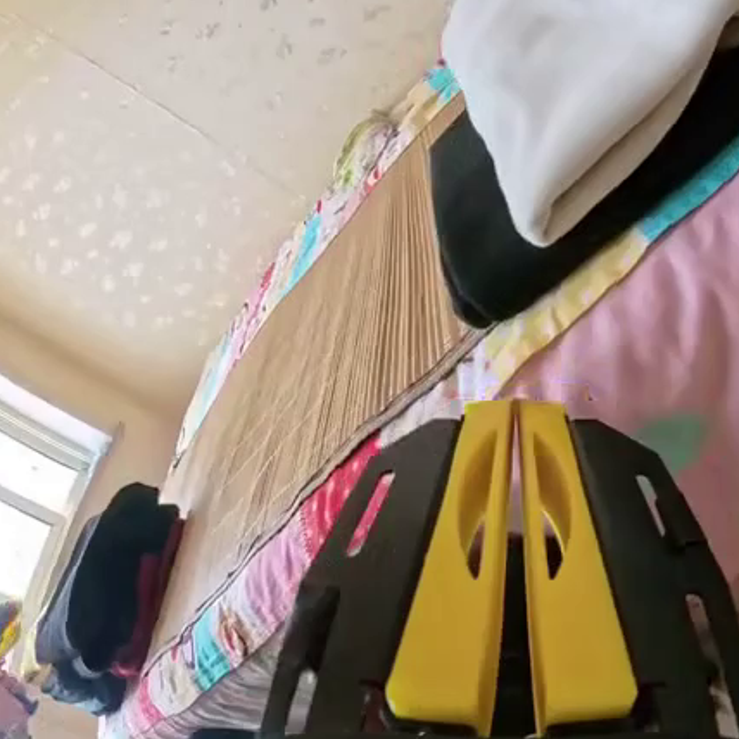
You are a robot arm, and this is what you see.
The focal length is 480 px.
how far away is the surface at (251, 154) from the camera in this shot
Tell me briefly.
The estimated depth of the surface at (251, 154) from the camera is 78.2 inches.
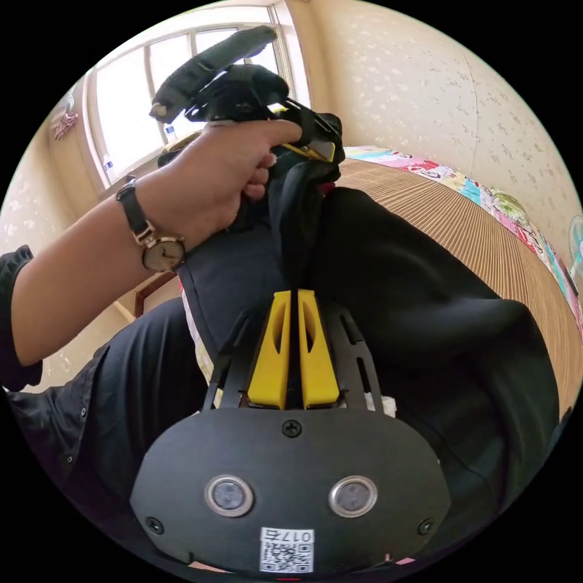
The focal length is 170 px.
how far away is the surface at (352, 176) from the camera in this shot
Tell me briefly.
The estimated depth of the surface at (352, 176) from the camera is 21.0 inches.
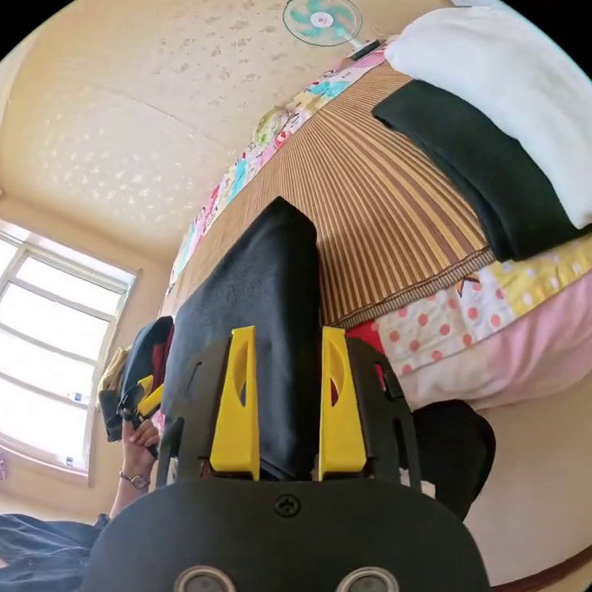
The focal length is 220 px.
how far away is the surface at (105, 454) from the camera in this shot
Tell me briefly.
The estimated depth of the surface at (105, 454) from the camera is 43.3 inches.
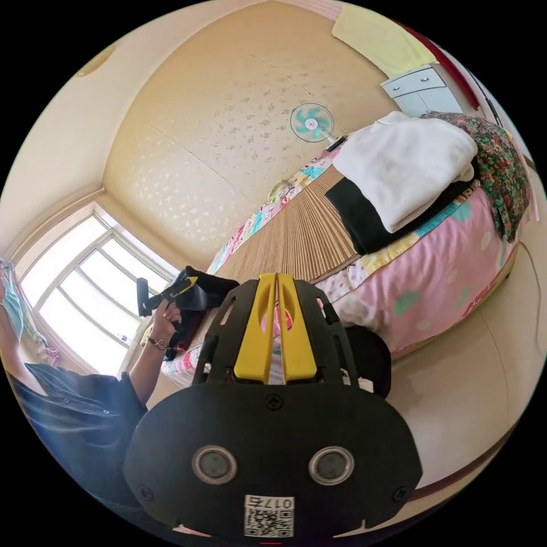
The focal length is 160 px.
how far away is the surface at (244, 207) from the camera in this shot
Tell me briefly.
The estimated depth of the surface at (244, 207) from the camera is 78.8 inches.
